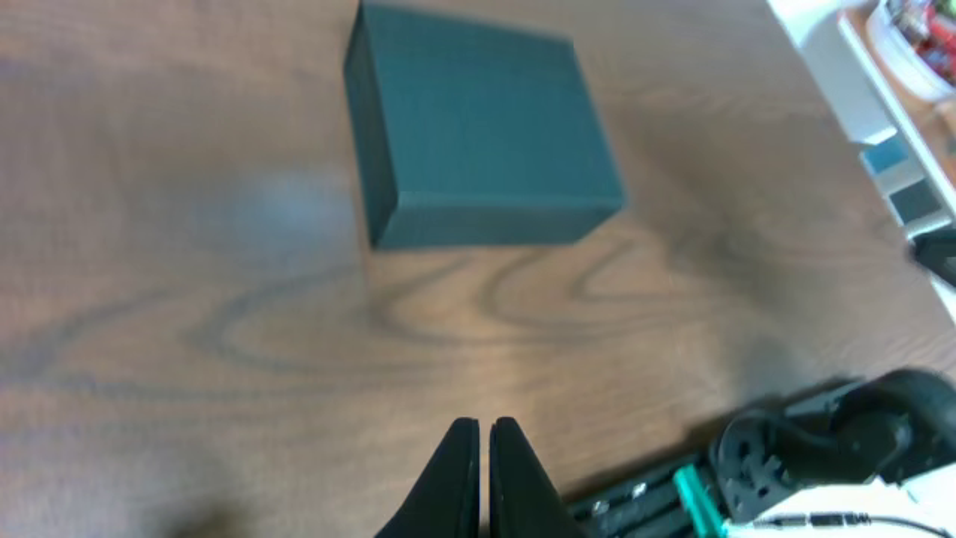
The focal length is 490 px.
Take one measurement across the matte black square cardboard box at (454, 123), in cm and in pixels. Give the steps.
Actual span ≈ 21.1 cm
Edges: (352, 126), (597, 119)
Span in pixels = √((597 − 352)² + (126 − 119)²) = 245 px
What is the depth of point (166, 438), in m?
0.284
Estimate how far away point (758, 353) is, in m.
0.529
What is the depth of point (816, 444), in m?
0.402
